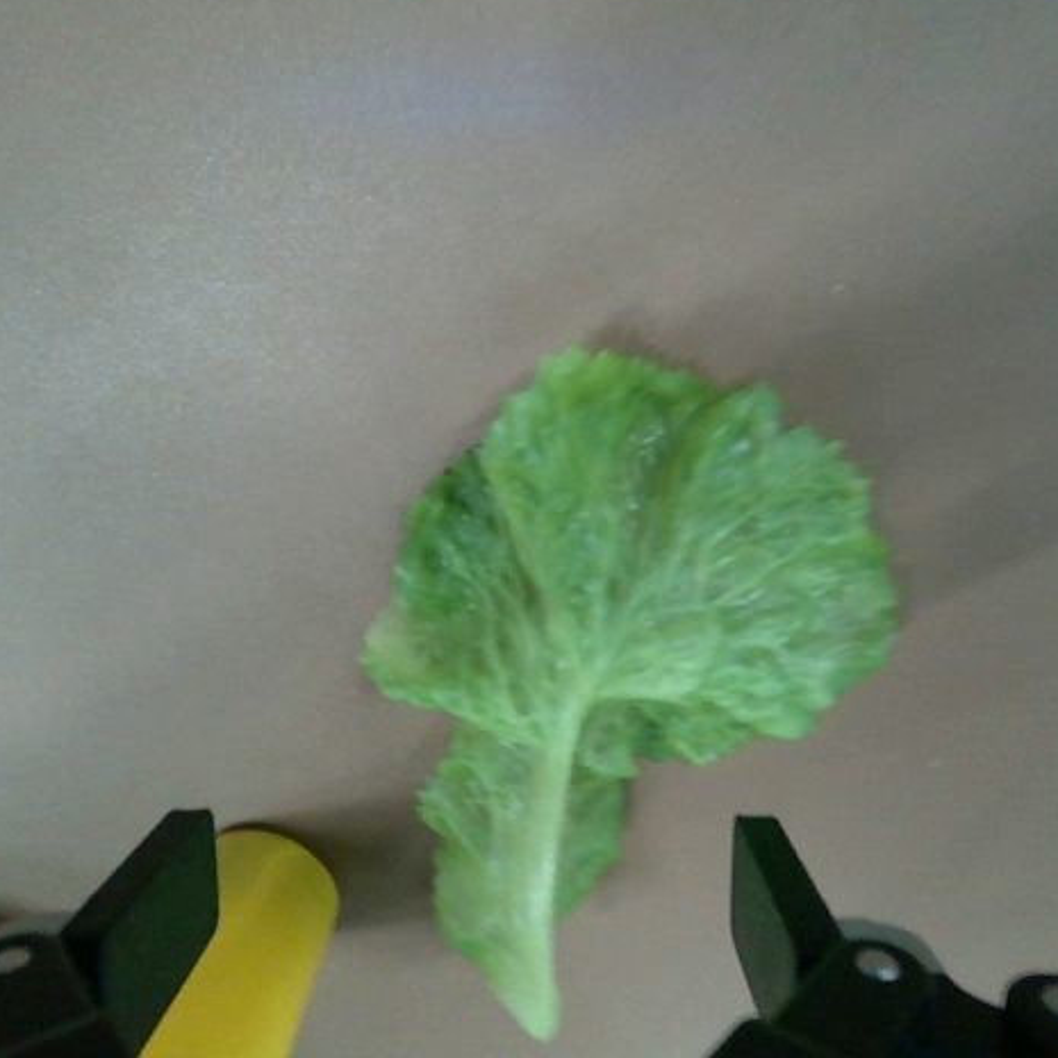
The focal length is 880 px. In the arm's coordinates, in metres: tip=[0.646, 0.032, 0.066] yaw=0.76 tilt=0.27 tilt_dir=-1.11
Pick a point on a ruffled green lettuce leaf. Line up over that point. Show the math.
Ruffled green lettuce leaf: pixel (638, 583)
Going straight down, the gripper lands at: (508, 696)
Error right in the picture: about 0.030 m
Error up in the picture: about 0.028 m
Picture right, in the arm's axes = (cos(yaw), sin(yaw)) = (cos(0.76), sin(0.76)) = (0.725, 0.689)
Picture up, in the arm's axes = (-sin(yaw), cos(yaw)) = (-0.689, 0.725)
Move = error right * picture right + error up * picture up = 0.030 * (0.725, 0.689) + 0.028 * (-0.689, 0.725) = (0.002, 0.041) m
Target = tip + move = (0.646, 0.032) + (0.002, 0.041) = (0.648, 0.073) m
Distance to move = sqrt(0.002^2 + 0.041^2) = 0.041 m
Lined up before moving (within 0.02 m)? 0.041 >= 0.02, so no
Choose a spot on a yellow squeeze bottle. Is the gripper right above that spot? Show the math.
Yellow squeeze bottle: pixel (260, 947)
Going straight down, the gripper lands at: (508, 696)
Error right in the picture: about -0.065 m
Error up in the picture: about -0.071 m
Picture right, in the arm's axes = (cos(yaw), sin(yaw)) = (cos(0.76), sin(0.76)) = (0.725, 0.689)
Picture up, in the arm's axes = (-sin(yaw), cos(yaw)) = (-0.689, 0.725)
Move = error right * picture right + error up * picture up = -0.065 * (0.725, 0.689) + (-0.071) * (-0.689, 0.725) = (0.002, -0.096) m
Target = tip + move = (0.646, 0.032) + (0.002, -0.096) = (0.648, -0.064) m
Distance to move = sqrt(0.002^2 + (-0.096)^2) = 0.096 m
Lined up (within 0.02 m)? 0.096 >= 0.02, so no
